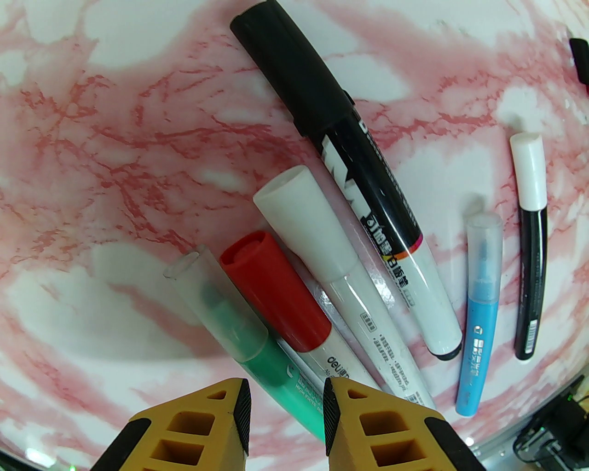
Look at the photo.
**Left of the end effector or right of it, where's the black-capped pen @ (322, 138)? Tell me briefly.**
The black-capped pen @ (322, 138) is positioned to the gripper's right.

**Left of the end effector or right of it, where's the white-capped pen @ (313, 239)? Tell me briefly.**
The white-capped pen @ (313, 239) is positioned to the gripper's right.

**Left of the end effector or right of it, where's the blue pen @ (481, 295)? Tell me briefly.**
The blue pen @ (481, 295) is positioned to the gripper's right.

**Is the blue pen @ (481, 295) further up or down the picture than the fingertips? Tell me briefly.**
The blue pen @ (481, 295) is further up in the picture.

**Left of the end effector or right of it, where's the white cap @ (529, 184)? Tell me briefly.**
The white cap @ (529, 184) is positioned to the gripper's right.

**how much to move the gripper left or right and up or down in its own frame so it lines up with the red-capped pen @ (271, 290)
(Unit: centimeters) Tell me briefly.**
It's 0.2 centimetres to the right and 3.2 centimetres up.

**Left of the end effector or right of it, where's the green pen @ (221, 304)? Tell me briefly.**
The green pen @ (221, 304) is positioned to the gripper's left.

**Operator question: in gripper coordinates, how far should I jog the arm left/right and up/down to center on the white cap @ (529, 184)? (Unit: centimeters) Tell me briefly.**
Move 10.7 centimetres to the right and 5.8 centimetres up.

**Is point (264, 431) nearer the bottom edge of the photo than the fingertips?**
Yes.

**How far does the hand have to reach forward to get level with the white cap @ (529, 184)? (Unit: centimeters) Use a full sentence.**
For the fingertips to be even with the white cap @ (529, 184), the arm must advance 3.0 centimetres.

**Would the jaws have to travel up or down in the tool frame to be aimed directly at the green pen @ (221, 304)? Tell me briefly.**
Move the gripper up.

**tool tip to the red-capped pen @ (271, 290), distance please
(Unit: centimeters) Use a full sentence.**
From the end effector fingertips to the red-capped pen @ (271, 290) it is 3.2 centimetres.

